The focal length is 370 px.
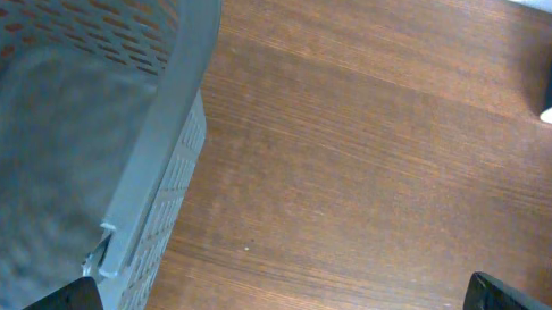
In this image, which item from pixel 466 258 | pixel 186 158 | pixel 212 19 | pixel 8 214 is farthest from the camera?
pixel 466 258

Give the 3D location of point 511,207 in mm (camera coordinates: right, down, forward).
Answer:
(290, 64, 440)

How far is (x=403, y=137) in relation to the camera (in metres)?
0.448

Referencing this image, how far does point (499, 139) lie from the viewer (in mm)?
449

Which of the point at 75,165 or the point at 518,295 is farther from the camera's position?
the point at 75,165

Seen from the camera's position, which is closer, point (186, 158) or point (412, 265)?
point (186, 158)

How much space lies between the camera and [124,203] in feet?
0.521

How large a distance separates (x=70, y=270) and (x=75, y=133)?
15.1 centimetres

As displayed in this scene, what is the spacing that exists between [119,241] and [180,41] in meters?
0.090

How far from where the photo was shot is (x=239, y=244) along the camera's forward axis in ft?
1.411

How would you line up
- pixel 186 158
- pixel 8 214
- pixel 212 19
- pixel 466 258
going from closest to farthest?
1. pixel 212 19
2. pixel 186 158
3. pixel 8 214
4. pixel 466 258

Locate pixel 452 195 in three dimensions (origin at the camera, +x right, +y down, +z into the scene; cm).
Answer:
(21.5, 5.0, 44.0)

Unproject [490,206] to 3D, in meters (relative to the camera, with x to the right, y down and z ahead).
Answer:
(0.262, 0.063, 0.440)

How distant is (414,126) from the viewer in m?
0.450

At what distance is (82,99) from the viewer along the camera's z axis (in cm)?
42.6

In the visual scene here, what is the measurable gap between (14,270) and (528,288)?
0.590m

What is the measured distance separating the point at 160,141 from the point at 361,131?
32.9cm

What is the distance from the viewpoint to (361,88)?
0.454 metres

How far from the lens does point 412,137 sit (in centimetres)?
44.8

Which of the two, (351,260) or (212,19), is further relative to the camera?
(351,260)

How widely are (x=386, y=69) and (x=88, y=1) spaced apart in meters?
0.328

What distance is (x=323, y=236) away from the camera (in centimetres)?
43.3

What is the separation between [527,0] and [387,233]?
347 millimetres
